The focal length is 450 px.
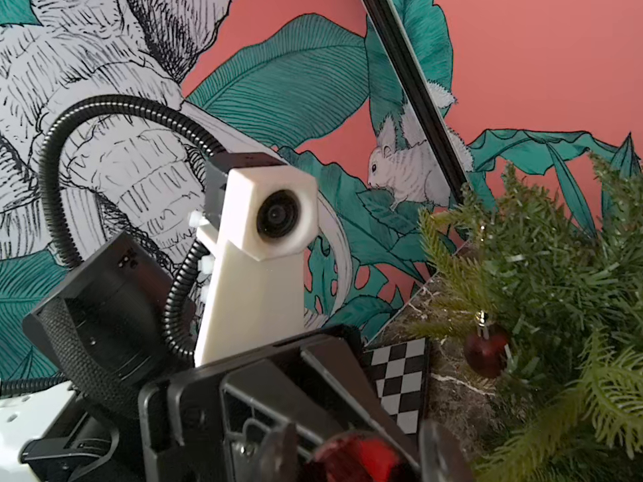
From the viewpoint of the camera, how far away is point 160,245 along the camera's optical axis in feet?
2.30

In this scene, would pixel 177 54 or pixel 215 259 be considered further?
pixel 177 54

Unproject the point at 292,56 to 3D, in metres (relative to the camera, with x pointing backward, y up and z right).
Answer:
(-0.729, 0.290, -0.047)

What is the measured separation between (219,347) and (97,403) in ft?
0.25

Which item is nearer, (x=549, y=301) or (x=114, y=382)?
(x=114, y=382)

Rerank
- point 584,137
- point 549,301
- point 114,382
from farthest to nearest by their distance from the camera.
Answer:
point 584,137 > point 549,301 > point 114,382

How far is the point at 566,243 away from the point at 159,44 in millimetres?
613

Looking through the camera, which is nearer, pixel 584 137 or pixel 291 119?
pixel 584 137

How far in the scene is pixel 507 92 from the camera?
2.250 feet

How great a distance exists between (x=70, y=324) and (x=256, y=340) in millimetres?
83

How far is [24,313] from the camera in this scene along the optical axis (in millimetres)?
643

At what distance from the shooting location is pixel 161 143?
0.67 m

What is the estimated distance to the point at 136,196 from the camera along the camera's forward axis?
67.1 cm

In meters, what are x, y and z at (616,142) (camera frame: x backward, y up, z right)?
(-0.585, 0.129, 0.411)

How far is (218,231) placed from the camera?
16.9cm

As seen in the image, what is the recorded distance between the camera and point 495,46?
0.65 m

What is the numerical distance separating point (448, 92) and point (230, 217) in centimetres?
72.5

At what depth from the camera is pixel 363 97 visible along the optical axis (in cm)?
80.0

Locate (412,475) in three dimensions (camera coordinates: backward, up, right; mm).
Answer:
(-92, -42, 18)

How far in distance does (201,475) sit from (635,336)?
0.20m

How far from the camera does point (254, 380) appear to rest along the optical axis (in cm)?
16.5

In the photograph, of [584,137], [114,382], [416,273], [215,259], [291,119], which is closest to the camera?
[215,259]

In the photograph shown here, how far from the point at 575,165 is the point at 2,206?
813 millimetres
